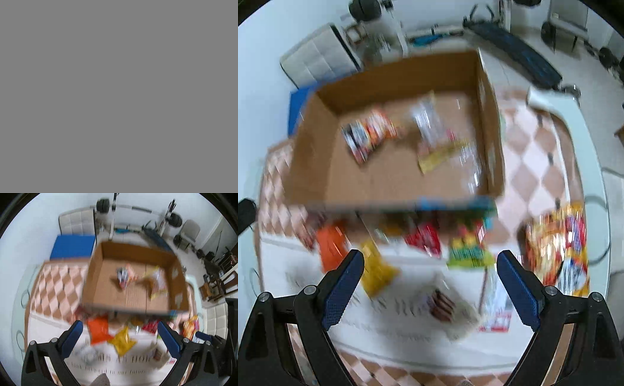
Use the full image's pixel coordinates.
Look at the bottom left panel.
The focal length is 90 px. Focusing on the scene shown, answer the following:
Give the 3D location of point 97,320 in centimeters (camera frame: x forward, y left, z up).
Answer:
(29.9, 7.8, -9.3)

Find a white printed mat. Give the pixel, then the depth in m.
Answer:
[104, 365], 0.243 m

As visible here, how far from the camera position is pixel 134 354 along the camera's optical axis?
0.875ft

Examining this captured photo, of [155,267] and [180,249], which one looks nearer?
[155,267]

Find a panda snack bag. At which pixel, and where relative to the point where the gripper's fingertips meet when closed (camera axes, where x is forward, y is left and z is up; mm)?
(125,276), offset (190, -18, 96)

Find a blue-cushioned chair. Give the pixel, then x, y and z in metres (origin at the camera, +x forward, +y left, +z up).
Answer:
(72, 248), at (0.687, 0.432, 0.418)

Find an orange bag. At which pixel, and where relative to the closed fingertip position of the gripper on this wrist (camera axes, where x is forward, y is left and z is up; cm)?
[98,329], offset (14.8, 7.1, -8.4)

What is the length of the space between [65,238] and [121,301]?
2.810 feet

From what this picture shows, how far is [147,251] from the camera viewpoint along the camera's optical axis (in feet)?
1.052

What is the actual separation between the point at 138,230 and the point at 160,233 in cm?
45.7

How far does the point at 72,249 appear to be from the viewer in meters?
0.686

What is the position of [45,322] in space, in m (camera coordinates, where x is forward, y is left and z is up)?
(0.274, 0.315, -0.122)

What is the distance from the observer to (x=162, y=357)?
263mm

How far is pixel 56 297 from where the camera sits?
1.044 ft

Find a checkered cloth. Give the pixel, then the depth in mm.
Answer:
(56, 288), 332 mm

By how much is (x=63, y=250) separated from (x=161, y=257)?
80.7 centimetres

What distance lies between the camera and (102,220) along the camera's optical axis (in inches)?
55.77

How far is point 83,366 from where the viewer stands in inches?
9.14

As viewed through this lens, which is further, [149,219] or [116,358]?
[149,219]

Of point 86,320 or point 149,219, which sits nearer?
point 86,320

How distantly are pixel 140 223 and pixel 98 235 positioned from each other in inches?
34.89

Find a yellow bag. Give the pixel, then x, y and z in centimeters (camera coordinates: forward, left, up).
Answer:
(123, 341), at (28.0, -1.2, -16.3)

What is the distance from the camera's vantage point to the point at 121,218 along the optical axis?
4.527 ft
